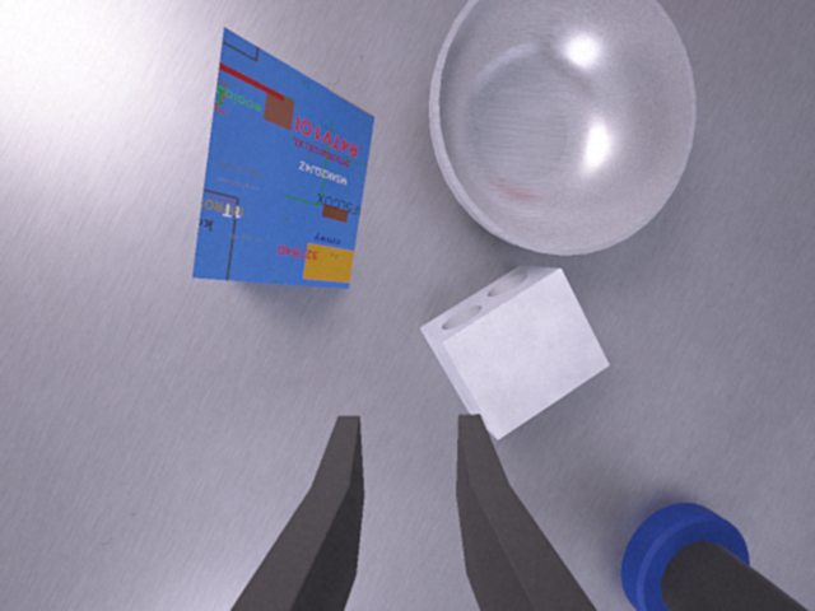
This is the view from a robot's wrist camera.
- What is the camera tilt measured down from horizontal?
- 77°
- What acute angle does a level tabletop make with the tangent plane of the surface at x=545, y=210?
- 41°
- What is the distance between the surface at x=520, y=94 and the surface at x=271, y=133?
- 153 millimetres
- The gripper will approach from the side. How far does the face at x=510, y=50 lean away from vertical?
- 50°
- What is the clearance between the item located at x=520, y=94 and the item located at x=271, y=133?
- 38 millimetres
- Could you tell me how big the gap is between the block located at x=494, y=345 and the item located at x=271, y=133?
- 49 millimetres
